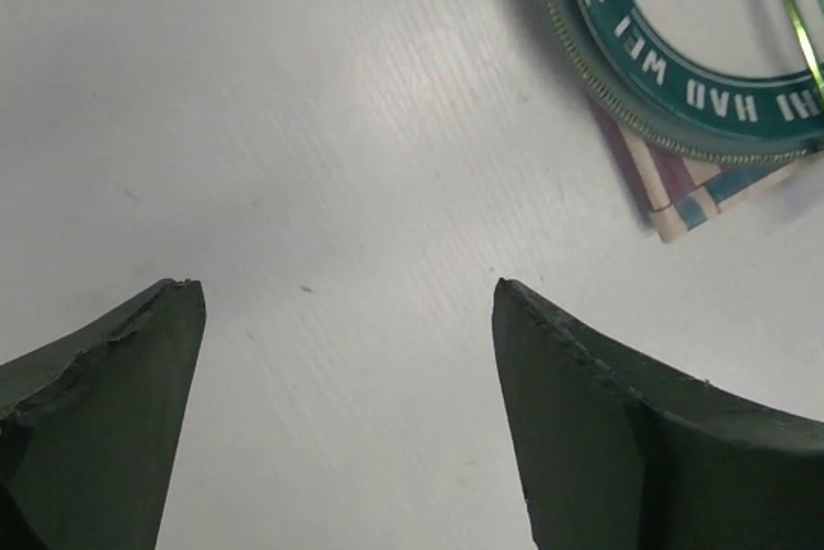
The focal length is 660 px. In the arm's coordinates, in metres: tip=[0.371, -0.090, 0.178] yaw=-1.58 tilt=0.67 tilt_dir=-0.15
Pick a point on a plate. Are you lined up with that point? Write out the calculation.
Plate: pixel (670, 98)
Going straight down, the gripper lands at: (311, 176)
Error right in the image ≈ 0.149 m
Error up in the image ≈ 0.036 m
Image right, in the arm's axes = (cos(yaw), sin(yaw)) = (cos(-1.58), sin(-1.58)) = (-0.009, -1.000)
Image up, in the arm's axes = (-sin(yaw), cos(yaw)) = (1.000, -0.009)
Move = error right × image right + error up × image up = 0.149 × (-0.009, -1.000) + 0.036 × (1.000, -0.009) = (0.035, -0.149) m
Target = tip + move = (0.371, -0.090) + (0.035, -0.149) = (0.406, -0.239) m
Distance to move = √(0.035² + (-0.149)²) = 0.153 m
Lined up (within 0.02 m)? 0.153 ≥ 0.02, so no
